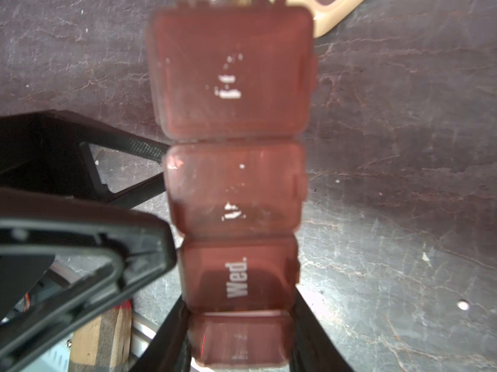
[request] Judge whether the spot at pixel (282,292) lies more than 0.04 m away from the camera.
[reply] Yes
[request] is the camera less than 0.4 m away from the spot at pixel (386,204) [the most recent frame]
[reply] Yes
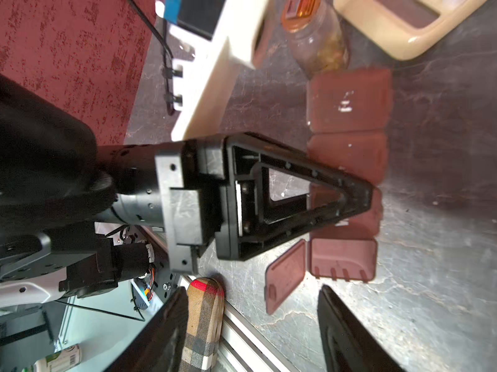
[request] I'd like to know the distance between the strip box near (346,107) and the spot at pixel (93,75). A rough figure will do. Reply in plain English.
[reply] roughly 0.64 m
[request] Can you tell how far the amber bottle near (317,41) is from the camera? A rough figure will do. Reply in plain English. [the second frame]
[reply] It's about 0.20 m away.
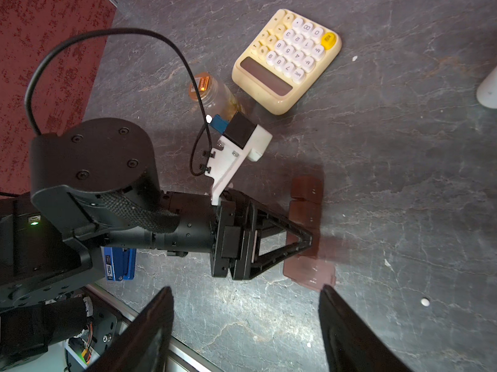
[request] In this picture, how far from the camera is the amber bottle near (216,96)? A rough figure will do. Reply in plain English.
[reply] 0.27 m or so.
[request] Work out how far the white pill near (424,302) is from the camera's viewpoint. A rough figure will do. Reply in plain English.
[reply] I'd estimate 0.22 m.
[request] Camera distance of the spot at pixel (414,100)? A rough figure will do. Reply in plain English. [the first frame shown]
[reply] The camera is 0.20 m from the spot at pixel (414,100).
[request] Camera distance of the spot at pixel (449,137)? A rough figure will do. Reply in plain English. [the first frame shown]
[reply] Maybe 0.19 m.
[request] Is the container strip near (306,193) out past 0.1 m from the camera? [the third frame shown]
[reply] Yes
